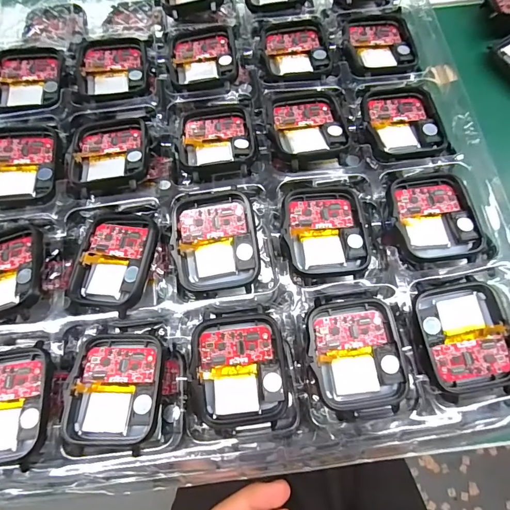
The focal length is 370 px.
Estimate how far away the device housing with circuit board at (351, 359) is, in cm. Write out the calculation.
Opposite edges: (349, 300), (349, 419)
Physical size ≈ 5.1 cm
Apparent size = 419 − 300 = 119 px
Distance from the camera = focal length × physical size ÷ apparent size = 370 × 5.1 ÷ 119 = 15.9 cm
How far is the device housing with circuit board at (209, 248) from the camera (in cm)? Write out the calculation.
Opposite edges: (216, 193), (216, 290)
Physical size ≈ 4.4 cm
Apparent size = 290 − 193 = 97 px
Distance from the camera = focal length × physical size ÷ apparent size = 370 × 4.4 ÷ 97 = 16.8 cm
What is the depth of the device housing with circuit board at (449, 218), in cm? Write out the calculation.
Opposite edges: (398, 245), (494, 245)
Physical size ≈ 4.5 cm
Apparent size = 494 − 398 = 96 px
Distance from the camera = focal length × physical size ÷ apparent size = 370 × 4.5 ÷ 96 = 17.3 cm
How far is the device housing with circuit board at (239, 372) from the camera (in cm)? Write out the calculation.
Opposite edges: (239, 316), (239, 426)
Physical size ≈ 4.6 cm
Apparent size = 426 − 316 = 110 px
Distance from the camera = focal length × physical size ÷ apparent size = 370 × 4.6 ÷ 110 = 15.5 cm
